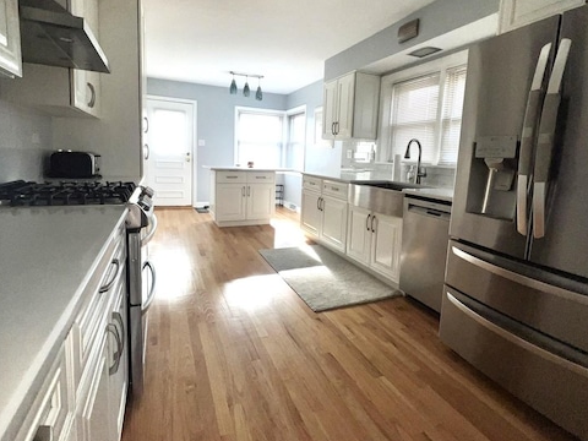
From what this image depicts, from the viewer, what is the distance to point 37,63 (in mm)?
1665

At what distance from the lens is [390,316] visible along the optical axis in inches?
92.1

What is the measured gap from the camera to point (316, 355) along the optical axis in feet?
6.19

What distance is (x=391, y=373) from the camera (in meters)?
1.76

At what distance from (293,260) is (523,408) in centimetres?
221

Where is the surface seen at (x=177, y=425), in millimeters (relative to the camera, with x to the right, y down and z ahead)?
(-476, 833, 1433)

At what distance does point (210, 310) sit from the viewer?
92.8 inches

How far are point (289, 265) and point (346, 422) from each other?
188cm

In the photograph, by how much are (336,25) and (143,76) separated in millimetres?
1828

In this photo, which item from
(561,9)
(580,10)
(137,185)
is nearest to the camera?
(580,10)

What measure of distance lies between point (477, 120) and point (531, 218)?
1.84 feet

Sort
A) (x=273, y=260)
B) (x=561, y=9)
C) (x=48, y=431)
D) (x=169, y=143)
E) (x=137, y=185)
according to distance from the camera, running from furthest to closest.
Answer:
(x=169, y=143) > (x=273, y=260) > (x=137, y=185) > (x=561, y=9) > (x=48, y=431)

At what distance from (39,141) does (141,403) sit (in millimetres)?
1765

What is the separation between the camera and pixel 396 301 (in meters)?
2.57

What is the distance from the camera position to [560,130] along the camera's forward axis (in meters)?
1.24

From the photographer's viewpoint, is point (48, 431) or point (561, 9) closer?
point (48, 431)

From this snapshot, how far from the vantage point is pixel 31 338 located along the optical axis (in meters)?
0.50

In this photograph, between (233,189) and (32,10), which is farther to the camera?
(233,189)

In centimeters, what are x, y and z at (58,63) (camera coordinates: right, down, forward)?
(-123, -83, 169)

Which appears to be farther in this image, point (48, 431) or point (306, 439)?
point (306, 439)

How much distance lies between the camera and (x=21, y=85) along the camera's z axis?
5.57 feet

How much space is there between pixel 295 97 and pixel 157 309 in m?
5.11

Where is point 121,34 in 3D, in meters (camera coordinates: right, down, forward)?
(-1.31, -1.42, 2.43)
